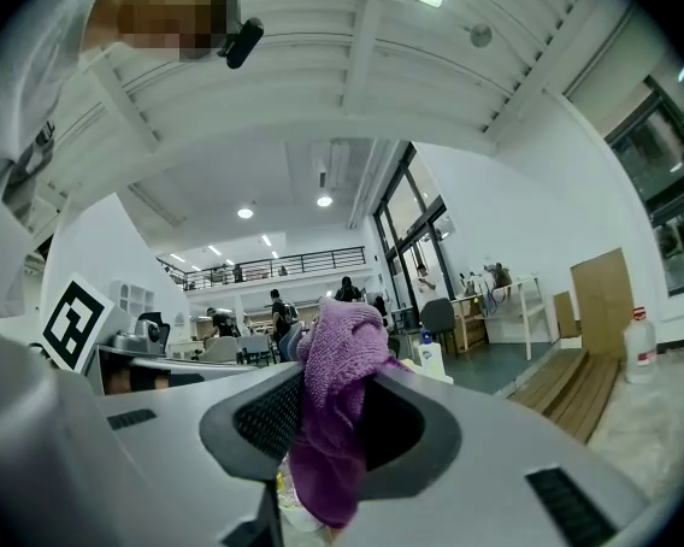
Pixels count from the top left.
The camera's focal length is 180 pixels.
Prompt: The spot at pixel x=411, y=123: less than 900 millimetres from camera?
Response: no

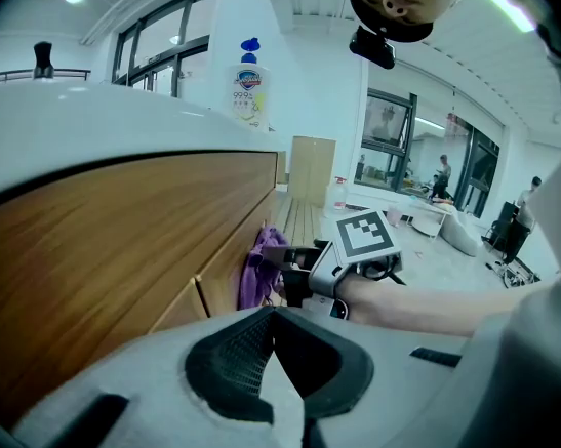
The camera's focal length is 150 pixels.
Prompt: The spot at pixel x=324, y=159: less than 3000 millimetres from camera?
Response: yes

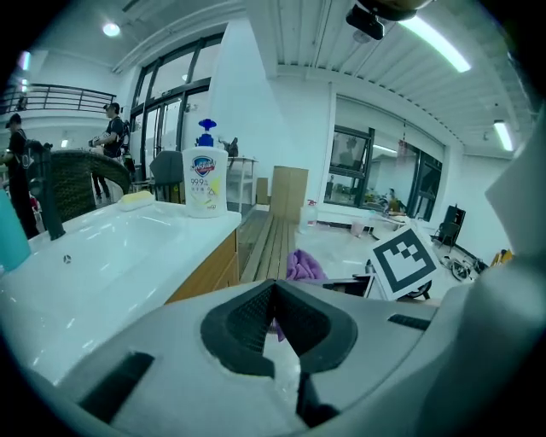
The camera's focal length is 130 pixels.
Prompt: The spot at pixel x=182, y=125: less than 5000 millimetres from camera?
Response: yes

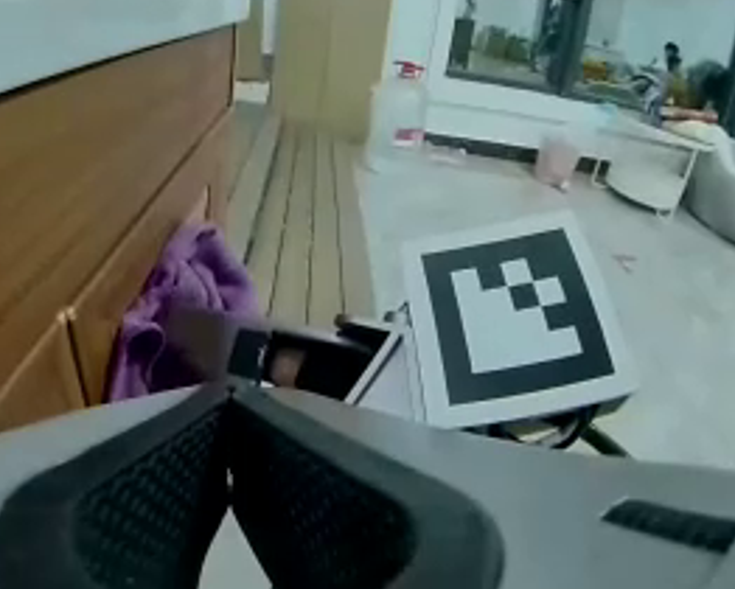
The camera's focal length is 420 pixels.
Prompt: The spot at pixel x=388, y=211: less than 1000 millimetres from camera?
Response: no

